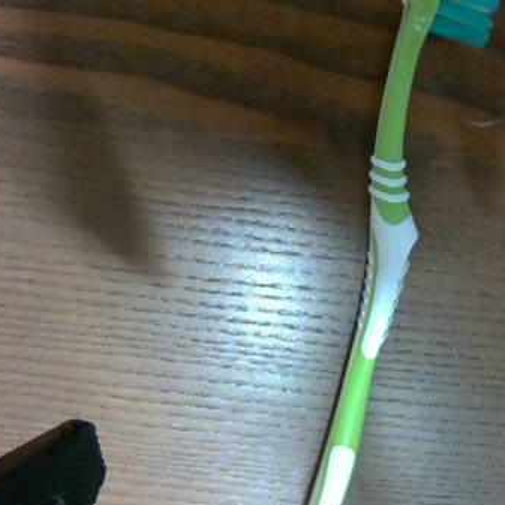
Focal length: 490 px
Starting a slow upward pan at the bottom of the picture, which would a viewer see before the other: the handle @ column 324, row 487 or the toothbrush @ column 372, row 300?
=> the handle
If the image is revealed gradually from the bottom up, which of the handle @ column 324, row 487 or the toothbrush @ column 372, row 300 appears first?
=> the handle
